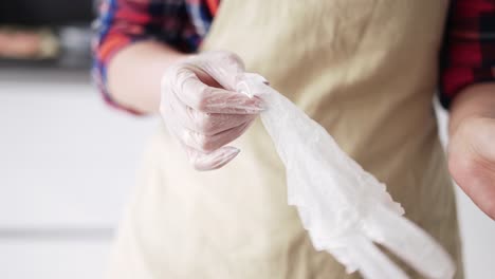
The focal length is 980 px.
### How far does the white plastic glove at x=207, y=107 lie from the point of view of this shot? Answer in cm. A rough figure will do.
Close to 82 cm.

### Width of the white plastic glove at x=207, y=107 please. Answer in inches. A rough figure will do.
Maybe 4 in.

